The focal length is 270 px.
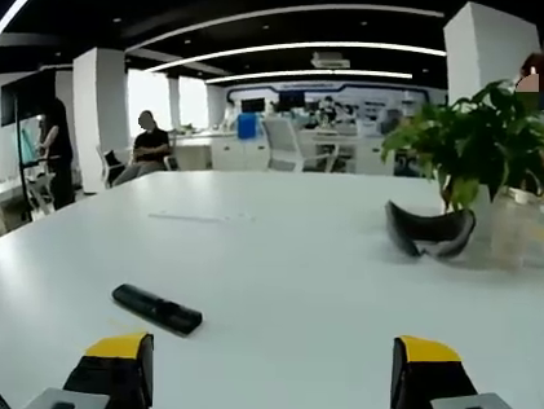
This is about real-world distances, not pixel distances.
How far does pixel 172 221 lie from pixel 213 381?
0.470m

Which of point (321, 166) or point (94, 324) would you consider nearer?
point (94, 324)

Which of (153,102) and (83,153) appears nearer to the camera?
(83,153)

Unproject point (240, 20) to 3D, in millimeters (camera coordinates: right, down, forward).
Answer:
(-404, -2445, 3010)

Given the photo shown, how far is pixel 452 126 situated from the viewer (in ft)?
1.259

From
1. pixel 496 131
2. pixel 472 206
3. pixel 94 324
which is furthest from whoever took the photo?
pixel 472 206

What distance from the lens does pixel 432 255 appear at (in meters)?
0.420

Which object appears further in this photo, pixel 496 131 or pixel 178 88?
pixel 178 88

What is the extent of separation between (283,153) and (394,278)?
1.934 meters

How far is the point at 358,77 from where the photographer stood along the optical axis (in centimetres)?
444.4

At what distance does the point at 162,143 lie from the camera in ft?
8.889

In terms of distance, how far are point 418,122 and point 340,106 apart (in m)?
4.149

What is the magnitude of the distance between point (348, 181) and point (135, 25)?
332.7 cm

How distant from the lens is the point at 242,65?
468.1 centimetres

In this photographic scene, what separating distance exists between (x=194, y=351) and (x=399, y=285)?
11.42 inches

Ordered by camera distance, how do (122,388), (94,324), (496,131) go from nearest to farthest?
(122,388), (94,324), (496,131)

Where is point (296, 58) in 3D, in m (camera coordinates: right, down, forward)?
(0.461, -2.694, 4.538)

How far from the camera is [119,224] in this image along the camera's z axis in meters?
0.617

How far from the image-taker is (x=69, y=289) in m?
0.342

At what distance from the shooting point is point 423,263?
1.323ft

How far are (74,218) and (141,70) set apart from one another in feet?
14.624

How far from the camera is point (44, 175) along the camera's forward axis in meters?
1.664

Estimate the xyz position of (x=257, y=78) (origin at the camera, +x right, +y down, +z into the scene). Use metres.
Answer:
(-0.259, -2.341, 4.689)
